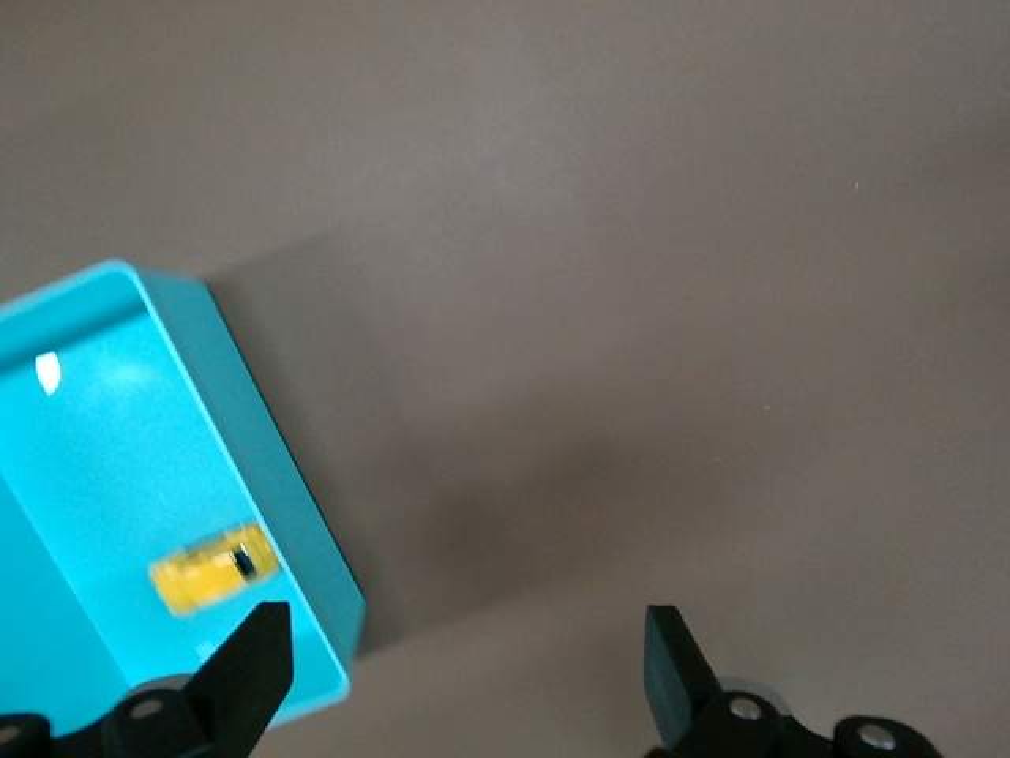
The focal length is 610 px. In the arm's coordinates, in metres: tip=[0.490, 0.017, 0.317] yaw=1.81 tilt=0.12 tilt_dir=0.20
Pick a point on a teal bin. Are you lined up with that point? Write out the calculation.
Teal bin: pixel (142, 446)
Going straight down, the gripper lands at: (498, 381)
Gap right in the image: about -0.286 m
Gap up in the image: about -0.046 m
Image right, in the arm's axes = (cos(yaw), sin(yaw)) = (cos(1.81), sin(1.81)) = (-0.237, 0.972)
Image up, in the arm's axes = (-sin(yaw), cos(yaw)) = (-0.972, -0.237)
Move = gap right * image right + gap up * image up = -0.286 * (-0.237, 0.972) + (-0.046) * (-0.972, -0.237) = (0.112, -0.267) m
Target = tip + move = (0.490, 0.017) + (0.112, -0.267) = (0.602, -0.250) m
Length of the move = sqrt(0.112^2 + (-0.267)^2) = 0.290 m
Lined up (within 0.02 m)? 0.290 >= 0.02, so no
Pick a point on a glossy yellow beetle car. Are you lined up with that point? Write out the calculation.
Glossy yellow beetle car: pixel (201, 575)
Going straight down, the gripper lands at: (498, 381)
Gap right in the image: about -0.233 m
Gap up in the image: about -0.139 m
Image right, in the arm's axes = (cos(yaw), sin(yaw)) = (cos(1.81), sin(1.81)) = (-0.237, 0.972)
Image up, in the arm's axes = (-sin(yaw), cos(yaw)) = (-0.972, -0.237)
Move = gap right * image right + gap up * image up = -0.233 * (-0.237, 0.972) + (-0.139) * (-0.972, -0.237) = (0.190, -0.194) m
Target = tip + move = (0.490, 0.017) + (0.190, -0.194) = (0.680, -0.177) m
Length of the move = sqrt(0.190^2 + (-0.194)^2) = 0.272 m
Lined up (within 0.02 m)? 0.272 >= 0.02, so no
